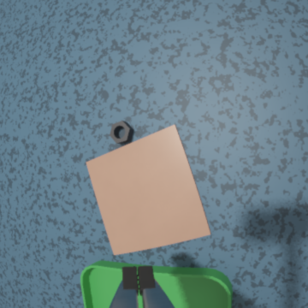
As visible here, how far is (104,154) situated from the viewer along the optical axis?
9.47 inches

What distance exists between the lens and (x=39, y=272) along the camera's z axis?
0.912 feet

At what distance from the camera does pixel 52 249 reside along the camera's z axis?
26.9 centimetres

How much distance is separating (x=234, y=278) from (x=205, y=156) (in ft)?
0.37

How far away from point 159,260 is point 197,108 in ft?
0.48

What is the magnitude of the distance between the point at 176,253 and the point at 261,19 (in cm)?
23.1

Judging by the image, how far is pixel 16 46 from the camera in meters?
0.31

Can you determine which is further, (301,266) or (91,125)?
(91,125)

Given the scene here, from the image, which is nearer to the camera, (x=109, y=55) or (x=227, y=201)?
(x=227, y=201)

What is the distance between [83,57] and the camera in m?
0.26

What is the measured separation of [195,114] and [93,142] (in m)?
0.11

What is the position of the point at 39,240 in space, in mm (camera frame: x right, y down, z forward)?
(-145, 113, 277)

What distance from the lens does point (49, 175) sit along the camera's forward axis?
27.2 cm

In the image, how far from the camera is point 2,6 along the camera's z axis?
33.8cm

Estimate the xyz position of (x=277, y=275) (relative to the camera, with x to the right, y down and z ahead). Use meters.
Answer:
(0.112, 0.106, 0.180)

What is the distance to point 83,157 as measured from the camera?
0.834 feet

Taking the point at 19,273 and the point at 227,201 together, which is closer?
the point at 227,201
